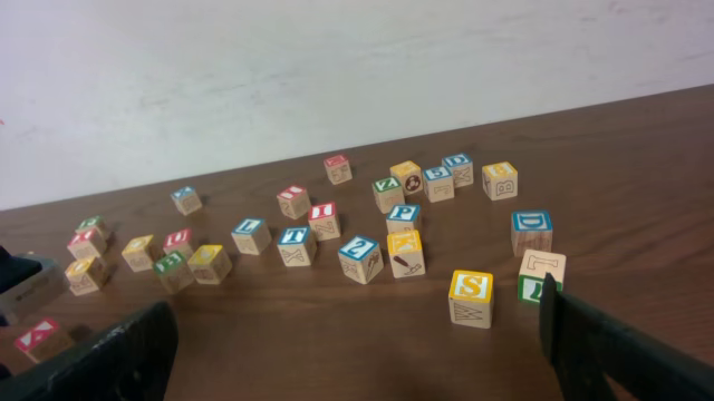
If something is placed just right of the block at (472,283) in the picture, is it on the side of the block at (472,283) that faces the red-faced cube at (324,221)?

no

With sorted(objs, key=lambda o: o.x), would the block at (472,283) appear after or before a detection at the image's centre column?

after

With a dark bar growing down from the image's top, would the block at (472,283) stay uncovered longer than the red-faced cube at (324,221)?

yes

